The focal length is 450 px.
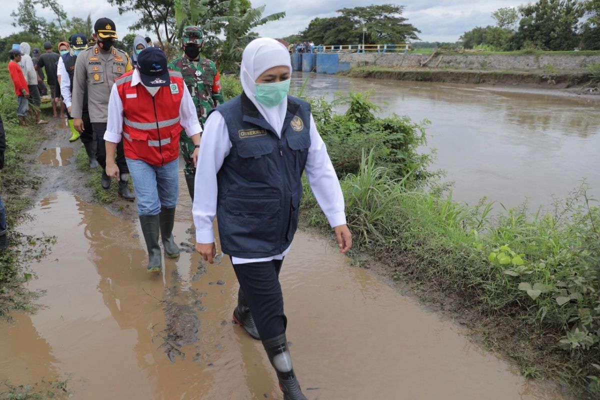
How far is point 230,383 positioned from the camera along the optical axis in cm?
254

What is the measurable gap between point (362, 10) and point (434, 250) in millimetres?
56138

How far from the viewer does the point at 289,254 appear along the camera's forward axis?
416 centimetres

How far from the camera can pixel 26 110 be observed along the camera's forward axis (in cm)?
964

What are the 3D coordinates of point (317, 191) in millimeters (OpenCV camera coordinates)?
(94, -45, 2461)

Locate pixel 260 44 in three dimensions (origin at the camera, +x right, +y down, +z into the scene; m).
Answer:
(-0.18, -0.71, 2.06)

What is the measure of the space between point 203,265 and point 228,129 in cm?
211

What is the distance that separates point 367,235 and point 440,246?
0.76 m

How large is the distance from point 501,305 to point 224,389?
192cm

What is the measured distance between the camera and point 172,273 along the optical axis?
12.3 feet

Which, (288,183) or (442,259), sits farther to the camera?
(442,259)

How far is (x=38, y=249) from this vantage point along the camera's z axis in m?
4.06

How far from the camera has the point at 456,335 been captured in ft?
9.80

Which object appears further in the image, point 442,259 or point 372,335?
point 442,259

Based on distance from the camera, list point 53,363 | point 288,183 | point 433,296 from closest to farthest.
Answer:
point 288,183 < point 53,363 < point 433,296

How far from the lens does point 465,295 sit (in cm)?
332

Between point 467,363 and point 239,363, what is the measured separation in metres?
1.38

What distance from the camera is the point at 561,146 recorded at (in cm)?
1029

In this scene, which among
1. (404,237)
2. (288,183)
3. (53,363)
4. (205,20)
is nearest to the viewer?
(288,183)

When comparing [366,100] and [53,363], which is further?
[366,100]

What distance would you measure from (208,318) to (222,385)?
68 centimetres

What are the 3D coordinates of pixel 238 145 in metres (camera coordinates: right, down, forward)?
(-0.28, -0.25, 2.08)

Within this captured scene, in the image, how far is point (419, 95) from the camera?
21.8 meters
